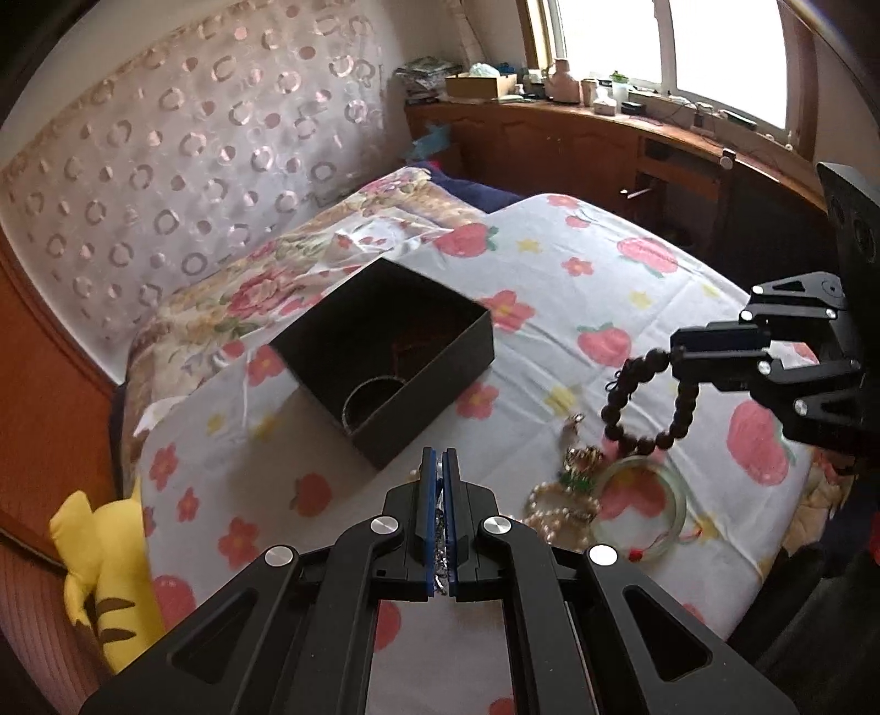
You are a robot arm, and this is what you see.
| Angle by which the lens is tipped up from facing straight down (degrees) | 41 |
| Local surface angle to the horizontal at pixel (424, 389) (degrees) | 90 |
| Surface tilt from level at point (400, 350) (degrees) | 8 |
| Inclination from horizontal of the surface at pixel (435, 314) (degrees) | 76 |
